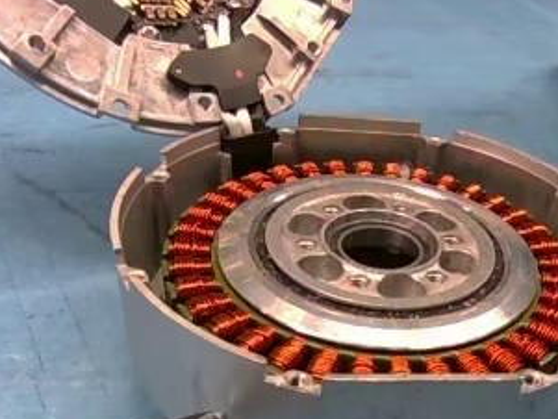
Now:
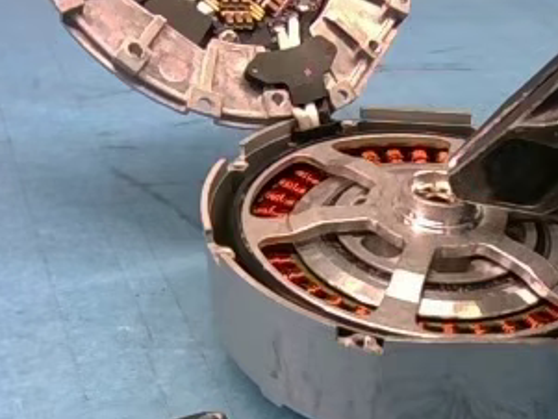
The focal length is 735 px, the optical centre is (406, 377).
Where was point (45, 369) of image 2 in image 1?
out of view
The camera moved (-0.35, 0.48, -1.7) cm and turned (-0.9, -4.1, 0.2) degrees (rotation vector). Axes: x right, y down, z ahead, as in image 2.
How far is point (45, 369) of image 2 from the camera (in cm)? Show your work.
In image 1: out of view, so can't triangulate
Depth ≈ 15.3 cm
